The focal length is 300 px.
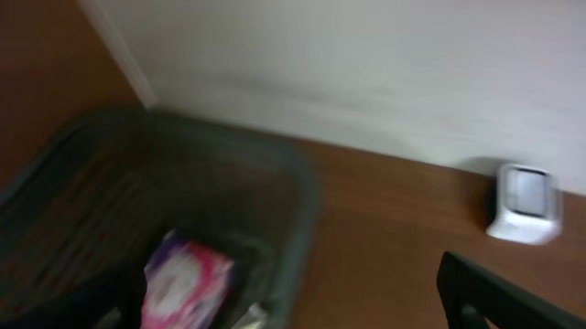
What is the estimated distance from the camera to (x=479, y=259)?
1.764 feet

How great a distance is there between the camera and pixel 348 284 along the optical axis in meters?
0.515

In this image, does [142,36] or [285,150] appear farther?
[142,36]

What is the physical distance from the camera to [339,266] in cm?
53.2

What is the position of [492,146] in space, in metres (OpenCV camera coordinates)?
(0.381, -0.037, 0.567)

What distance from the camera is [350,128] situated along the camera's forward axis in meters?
0.627

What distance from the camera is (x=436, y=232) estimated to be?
0.565 metres

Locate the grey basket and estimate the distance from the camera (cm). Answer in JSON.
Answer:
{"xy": [302, 210], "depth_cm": 28.4}

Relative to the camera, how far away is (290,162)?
12.44 inches

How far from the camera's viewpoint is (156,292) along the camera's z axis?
441 mm

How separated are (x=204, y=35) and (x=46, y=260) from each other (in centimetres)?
41.1

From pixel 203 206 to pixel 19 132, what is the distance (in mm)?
319

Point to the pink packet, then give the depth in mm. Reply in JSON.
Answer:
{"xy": [188, 283], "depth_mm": 449}

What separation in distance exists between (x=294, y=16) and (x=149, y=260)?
0.453 meters

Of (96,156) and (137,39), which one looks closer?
(96,156)

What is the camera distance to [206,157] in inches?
14.36

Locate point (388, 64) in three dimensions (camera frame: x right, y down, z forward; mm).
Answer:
(153, -165, 481)

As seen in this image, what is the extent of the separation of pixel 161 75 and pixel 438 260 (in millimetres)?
670
